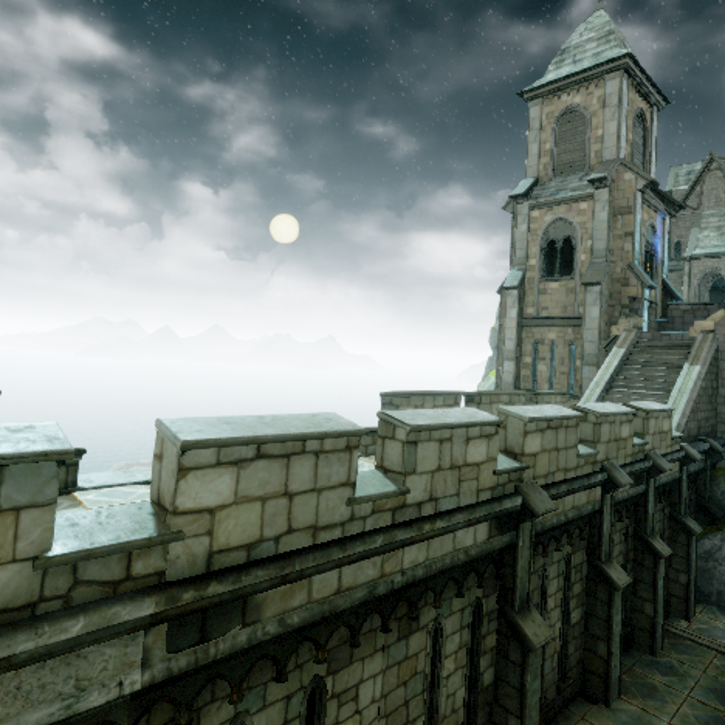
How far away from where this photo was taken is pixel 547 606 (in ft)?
32.3

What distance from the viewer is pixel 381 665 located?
6.83 meters

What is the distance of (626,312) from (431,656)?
1931 centimetres

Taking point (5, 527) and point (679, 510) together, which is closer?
point (5, 527)

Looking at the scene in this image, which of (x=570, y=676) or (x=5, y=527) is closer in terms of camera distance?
(x=5, y=527)

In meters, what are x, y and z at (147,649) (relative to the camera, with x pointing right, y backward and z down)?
(-1.82, -4.54, 2.43)

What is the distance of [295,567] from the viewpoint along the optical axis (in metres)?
5.33

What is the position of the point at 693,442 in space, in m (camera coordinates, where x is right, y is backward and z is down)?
(10.95, -16.21, 2.58)

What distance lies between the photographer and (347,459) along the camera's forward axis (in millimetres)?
5895

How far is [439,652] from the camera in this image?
7.68 metres

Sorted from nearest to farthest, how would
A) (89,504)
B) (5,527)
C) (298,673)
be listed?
(5,527) < (298,673) < (89,504)

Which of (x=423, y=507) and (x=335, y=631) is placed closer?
(x=335, y=631)

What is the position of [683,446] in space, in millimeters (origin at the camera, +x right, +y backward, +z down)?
(9518, -14526, 2446)

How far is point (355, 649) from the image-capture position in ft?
21.3

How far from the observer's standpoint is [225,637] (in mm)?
5027

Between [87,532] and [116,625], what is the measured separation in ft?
2.53

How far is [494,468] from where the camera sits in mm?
7997

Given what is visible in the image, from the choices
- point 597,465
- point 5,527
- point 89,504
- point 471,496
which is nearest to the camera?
point 5,527

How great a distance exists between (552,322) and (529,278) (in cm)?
275

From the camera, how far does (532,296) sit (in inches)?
973

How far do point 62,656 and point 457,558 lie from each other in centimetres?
498

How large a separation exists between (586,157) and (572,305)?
298 inches

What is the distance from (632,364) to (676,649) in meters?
9.89
